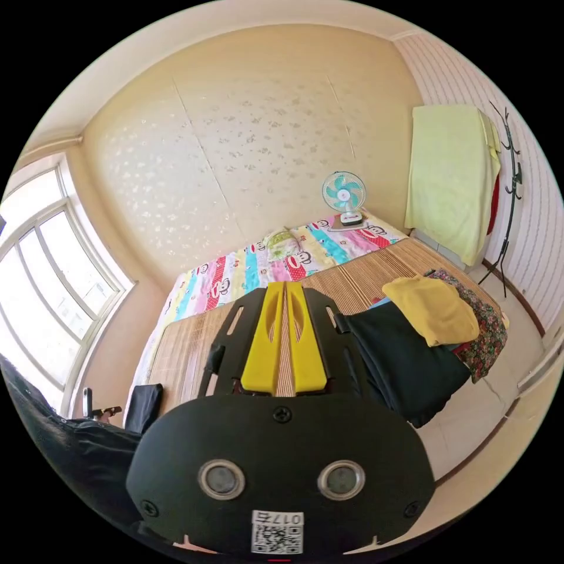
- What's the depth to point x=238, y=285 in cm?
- 126 cm.
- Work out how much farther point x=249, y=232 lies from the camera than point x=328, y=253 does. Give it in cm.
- 42 cm.
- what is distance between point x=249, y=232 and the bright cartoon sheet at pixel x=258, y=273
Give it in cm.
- 57 cm.
